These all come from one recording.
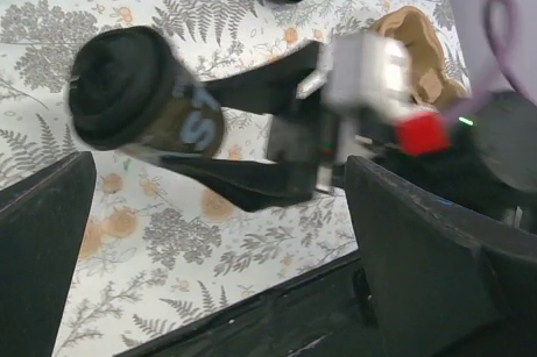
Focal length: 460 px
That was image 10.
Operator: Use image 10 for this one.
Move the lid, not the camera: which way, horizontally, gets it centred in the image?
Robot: Right.
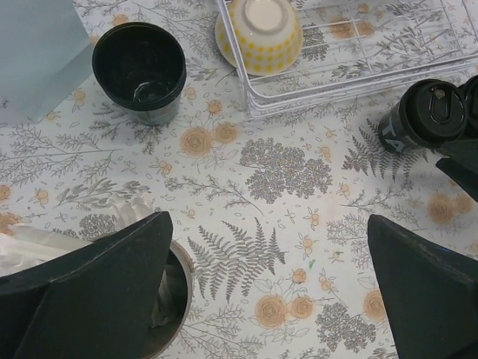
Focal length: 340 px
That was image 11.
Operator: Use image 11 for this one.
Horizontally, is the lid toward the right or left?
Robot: Right.
